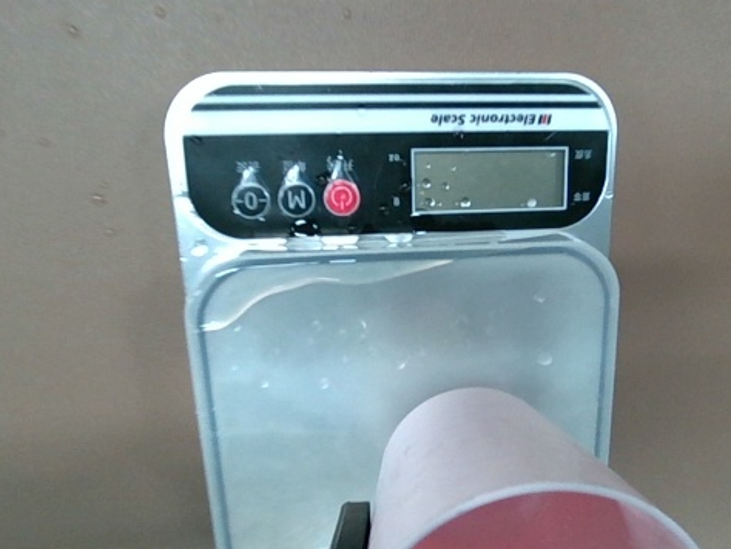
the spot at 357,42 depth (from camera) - 20.8 cm
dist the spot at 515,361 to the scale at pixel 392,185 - 7.3 cm
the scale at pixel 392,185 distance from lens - 19.9 cm
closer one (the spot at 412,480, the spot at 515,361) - The spot at 412,480
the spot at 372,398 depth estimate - 19.9 cm
